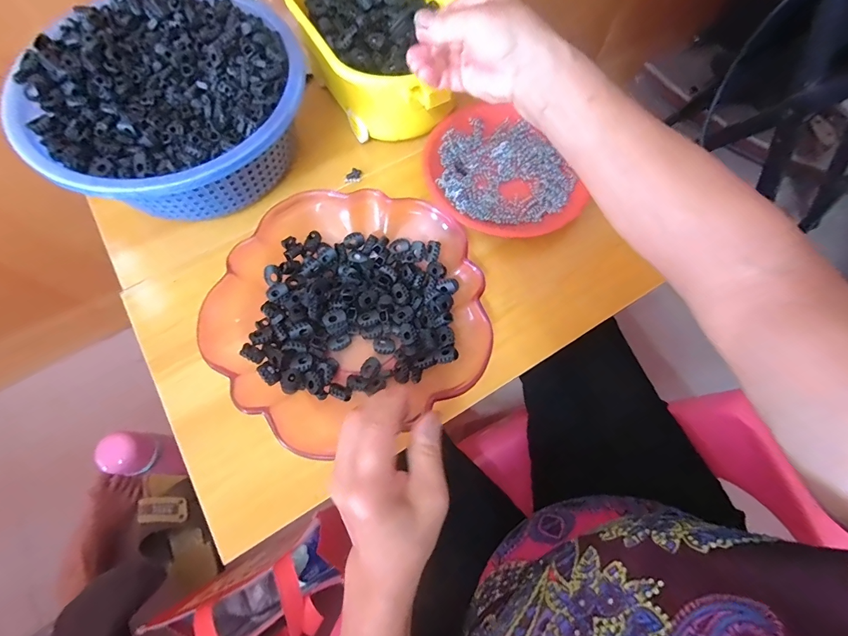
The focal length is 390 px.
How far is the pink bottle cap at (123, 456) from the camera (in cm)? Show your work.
Edge pixels: (93, 453), (160, 453)
Actual size ~ 9.9 cm
Size in the image = 160 - 93 = 67 px
Depth = focal length * actual size / size in the image = 390 * 9.9 / 67 = 57.6 cm
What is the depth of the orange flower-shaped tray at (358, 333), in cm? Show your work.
Edge pixels: (196, 327), (491, 327)
Actual size ~ 28.2 cm
Size in the image = 491 - 196 = 295 px
Depth = focal length * actual size / size in the image = 390 * 28.2 / 295 = 37.3 cm
